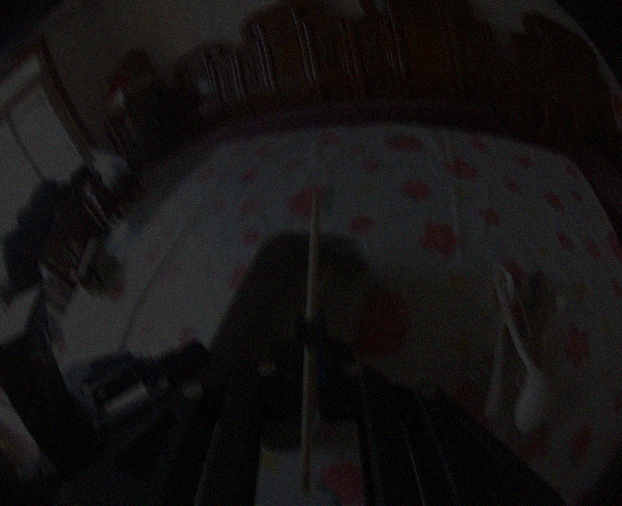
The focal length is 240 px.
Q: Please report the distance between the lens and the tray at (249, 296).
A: The distance from the camera to the tray at (249, 296) is 10.0 in.
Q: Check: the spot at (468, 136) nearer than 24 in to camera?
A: yes
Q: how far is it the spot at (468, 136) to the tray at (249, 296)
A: The vector from the spot at (468, 136) to the tray at (249, 296) has a length of 21.6 in.
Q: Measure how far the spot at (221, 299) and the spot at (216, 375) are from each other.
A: The distance from the spot at (221, 299) to the spot at (216, 375) is 4.7 in.
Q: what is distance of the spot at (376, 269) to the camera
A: The estimated depth of the spot at (376, 269) from the camera is 10.7 in.
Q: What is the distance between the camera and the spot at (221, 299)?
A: Seen from the camera, the spot at (221, 299) lies at a depth of 12.1 in.
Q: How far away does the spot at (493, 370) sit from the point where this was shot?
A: The distance between the lens and the spot at (493, 370) is 6.2 in.
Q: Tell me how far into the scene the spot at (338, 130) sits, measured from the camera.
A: The spot at (338, 130) is at a depth of 20.7 in.
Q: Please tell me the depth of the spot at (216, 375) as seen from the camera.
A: From where the picture was taken, the spot at (216, 375) is about 8.3 in away.
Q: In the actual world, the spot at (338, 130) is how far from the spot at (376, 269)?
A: Measured point to point, the spot at (338, 130) and the spot at (376, 269) are 16.5 in apart.
